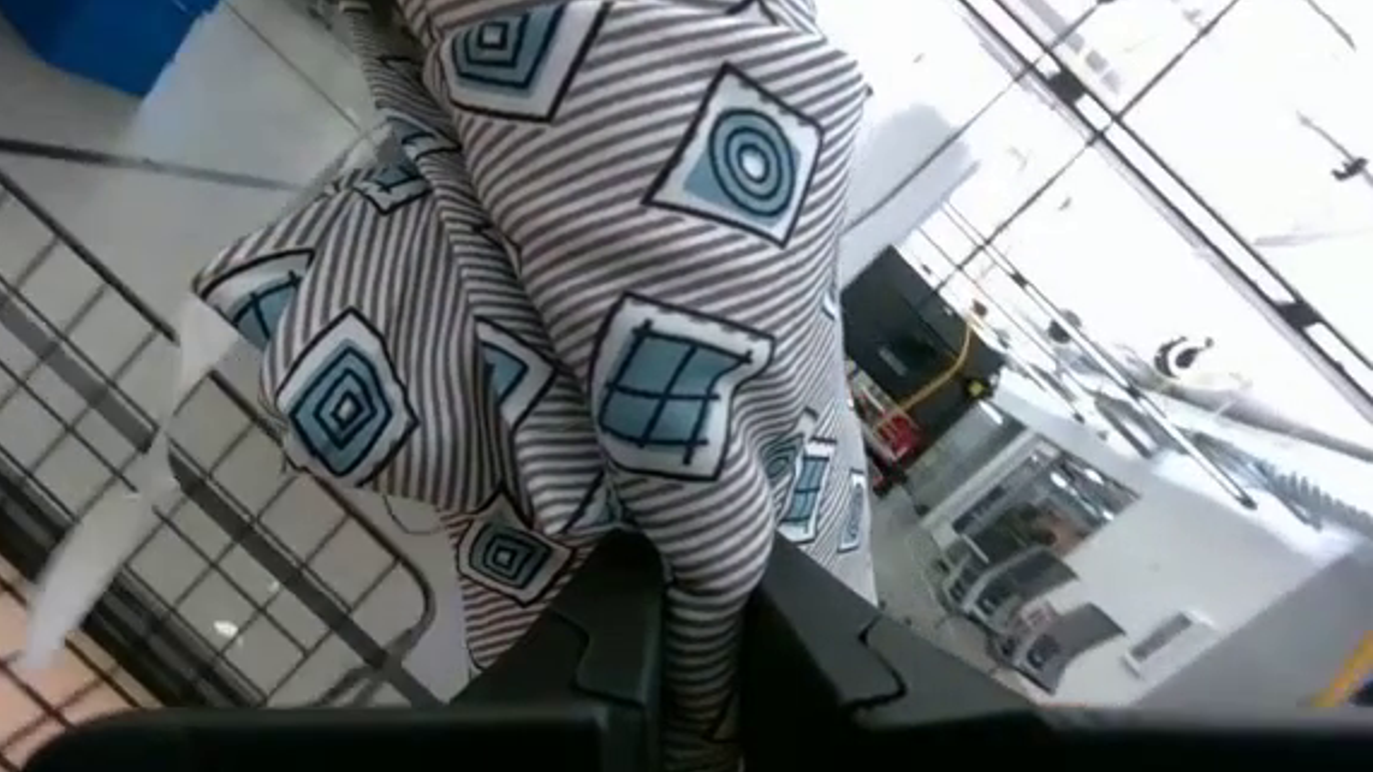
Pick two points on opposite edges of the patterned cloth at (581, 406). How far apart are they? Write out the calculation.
True span ≈ 8.0 cm
Edges: (268, 406), (847, 406)
Apparent span = 847 − 268 = 579 px
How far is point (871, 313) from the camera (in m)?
2.367
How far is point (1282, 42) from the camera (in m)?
2.824
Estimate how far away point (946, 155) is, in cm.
329.4
